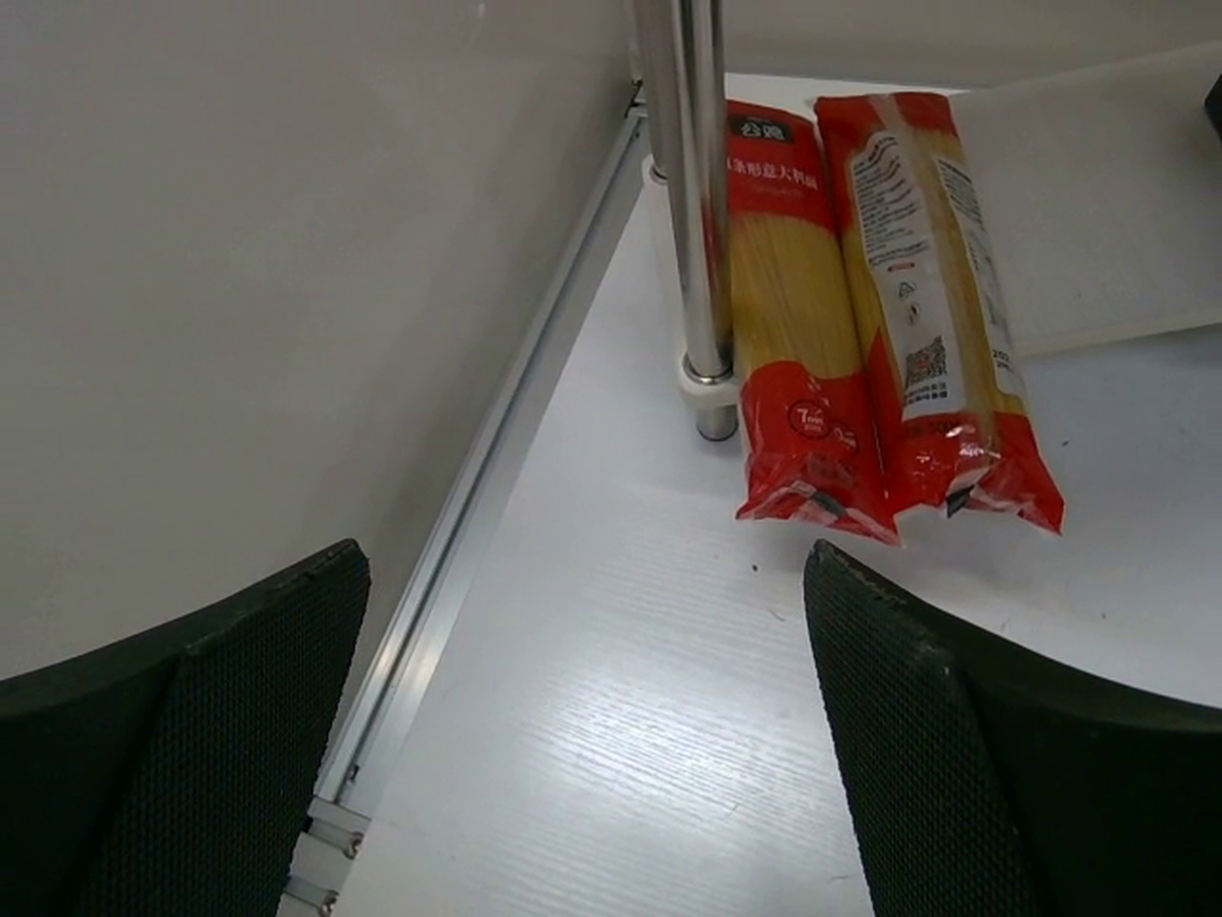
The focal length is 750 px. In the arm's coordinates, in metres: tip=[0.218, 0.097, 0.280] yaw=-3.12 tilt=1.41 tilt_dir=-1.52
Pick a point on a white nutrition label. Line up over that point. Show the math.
White nutrition label: at (892, 211)
Where the gripper would land: (678, 763)
Offset right in the picture ~ 0.131 m
Offset up in the picture ~ 0.260 m
Picture right, in the arm's axes = (cos(yaw), sin(yaw)) = (cos(-3.12), sin(-3.12)) = (-1.000, -0.022)
Picture up, in the arm's axes = (-sin(yaw), cos(yaw)) = (0.022, -1.000)
Move = offset right * picture right + offset up * picture up = 0.131 * (-1.000, -0.022) + 0.260 * (0.022, -1.000) = (-0.125, -0.263) m
New position = tip + move = (0.218, 0.097) + (-0.125, -0.263) = (0.093, -0.166) m
Distance to move = sqrt((-0.125)**2 + (-0.263)**2) = 0.291 m
Already lined up (within 0.02 m)? 0.291 >= 0.02, so no
